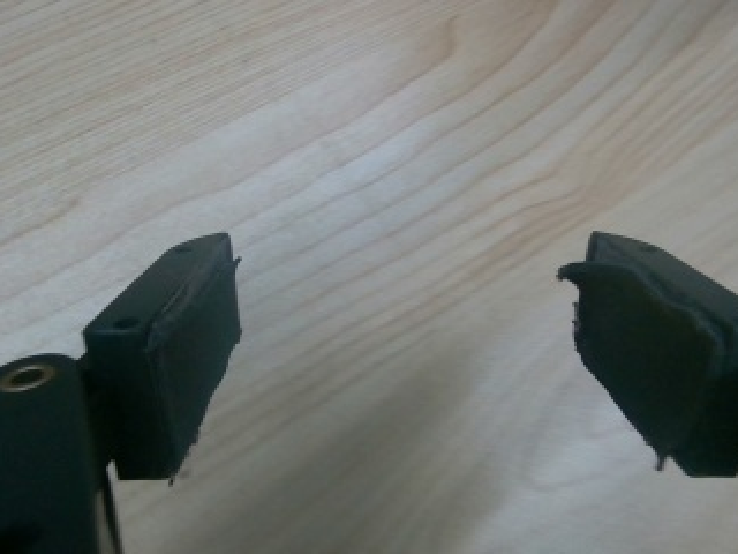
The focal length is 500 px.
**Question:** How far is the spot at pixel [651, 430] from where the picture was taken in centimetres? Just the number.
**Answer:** 8.3

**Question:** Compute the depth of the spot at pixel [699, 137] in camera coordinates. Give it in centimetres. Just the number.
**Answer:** 16.7

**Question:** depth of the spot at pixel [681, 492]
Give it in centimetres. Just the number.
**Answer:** 12.7

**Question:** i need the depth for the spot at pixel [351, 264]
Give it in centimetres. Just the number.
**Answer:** 14.1

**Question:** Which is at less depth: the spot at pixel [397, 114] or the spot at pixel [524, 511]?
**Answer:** spot at pixel [524, 511]

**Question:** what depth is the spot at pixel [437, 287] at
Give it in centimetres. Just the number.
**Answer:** 14.0

